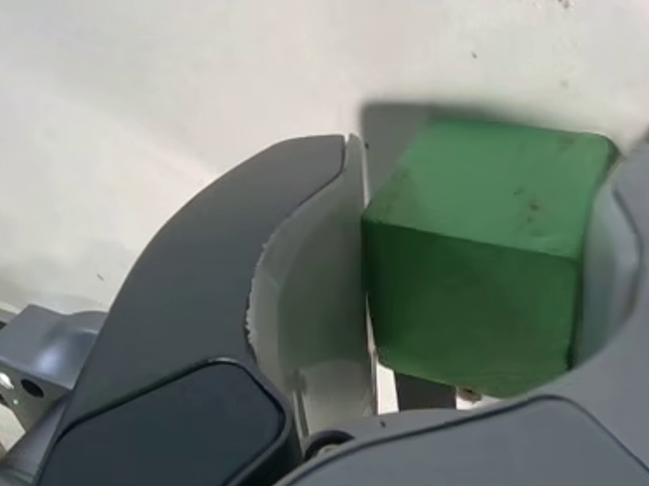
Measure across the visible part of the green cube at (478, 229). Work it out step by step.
Real size ≈ 5.2 cm
Edges: (444, 382), (502, 125)
Apparent size = sqrt((502 - 444)^2 + (382 - 125)^2) = 263 px
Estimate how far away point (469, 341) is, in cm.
11.8
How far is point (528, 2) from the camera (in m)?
0.13
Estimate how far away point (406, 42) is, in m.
0.14
